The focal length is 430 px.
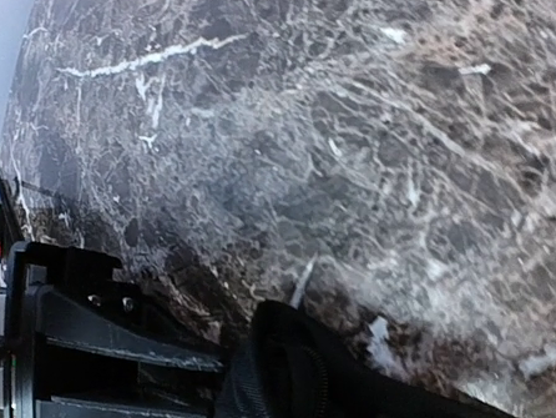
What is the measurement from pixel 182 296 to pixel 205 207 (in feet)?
0.141

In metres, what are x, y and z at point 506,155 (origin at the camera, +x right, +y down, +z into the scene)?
(0.057, -0.014, 0.096)

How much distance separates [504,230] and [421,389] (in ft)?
0.160

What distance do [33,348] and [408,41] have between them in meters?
0.173

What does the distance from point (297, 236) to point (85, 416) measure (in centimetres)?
10.5

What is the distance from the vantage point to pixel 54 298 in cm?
14.7

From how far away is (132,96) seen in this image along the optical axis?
234 millimetres

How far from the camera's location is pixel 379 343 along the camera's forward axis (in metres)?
0.118

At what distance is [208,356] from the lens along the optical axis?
14.1 cm

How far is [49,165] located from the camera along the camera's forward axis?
34.9cm

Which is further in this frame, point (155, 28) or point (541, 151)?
point (155, 28)

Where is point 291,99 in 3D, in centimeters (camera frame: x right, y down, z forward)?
(0.4, -3.9, 14.8)

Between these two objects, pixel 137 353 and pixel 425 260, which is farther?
pixel 137 353

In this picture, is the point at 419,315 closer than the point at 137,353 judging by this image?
Yes

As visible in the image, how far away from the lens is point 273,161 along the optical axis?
0.152 m

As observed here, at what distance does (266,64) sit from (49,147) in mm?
283

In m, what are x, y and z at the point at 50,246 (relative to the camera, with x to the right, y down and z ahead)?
(-0.103, 0.015, 0.174)

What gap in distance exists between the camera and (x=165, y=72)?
21.0 cm

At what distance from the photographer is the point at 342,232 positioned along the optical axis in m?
0.130

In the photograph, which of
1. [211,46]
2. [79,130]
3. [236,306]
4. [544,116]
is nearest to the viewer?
[544,116]

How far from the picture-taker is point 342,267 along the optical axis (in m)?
0.129

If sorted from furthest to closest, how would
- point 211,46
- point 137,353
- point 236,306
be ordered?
1. point 211,46
2. point 236,306
3. point 137,353

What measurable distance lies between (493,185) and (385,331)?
0.168ft
